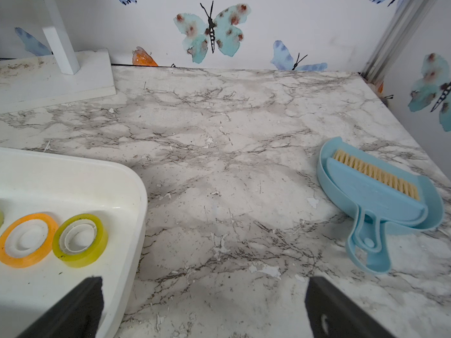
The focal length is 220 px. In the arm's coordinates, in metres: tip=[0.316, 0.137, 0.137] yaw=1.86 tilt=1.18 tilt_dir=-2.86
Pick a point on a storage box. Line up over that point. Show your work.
Storage box: at (140, 190)
Going straight down, the gripper lands at: (194, 331)
Gap right in the picture: about -0.054 m
Gap up in the picture: about 0.091 m
Picture right, in the arm's axes = (cos(yaw), sin(yaw)) = (cos(1.86), sin(1.86)) = (-0.285, 0.958)
Picture up, in the arm's axes = (-sin(yaw), cos(yaw)) = (-0.958, -0.285)
Move = gap right * picture right + gap up * picture up = -0.054 * (-0.285, 0.958) + 0.091 * (-0.958, -0.285) = (-0.072, -0.078) m
Target = tip + move = (0.316, 0.137) + (-0.072, -0.078) = (0.244, 0.059) m
Length of the move = sqrt((-0.072)^2 + (-0.078)^2) = 0.106 m
Lined up to begin with (within 0.02 m)? 0.106 >= 0.02, so no
